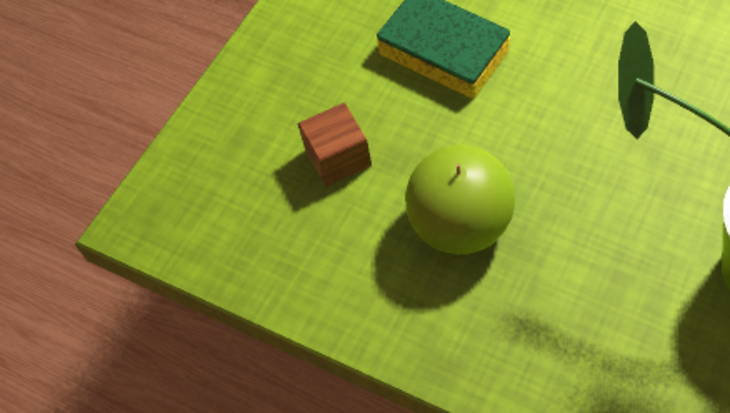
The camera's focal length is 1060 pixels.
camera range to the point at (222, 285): 74 cm
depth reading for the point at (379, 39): 80 cm
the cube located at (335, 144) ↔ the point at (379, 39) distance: 11 cm
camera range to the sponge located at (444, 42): 79 cm
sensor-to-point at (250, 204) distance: 77 cm
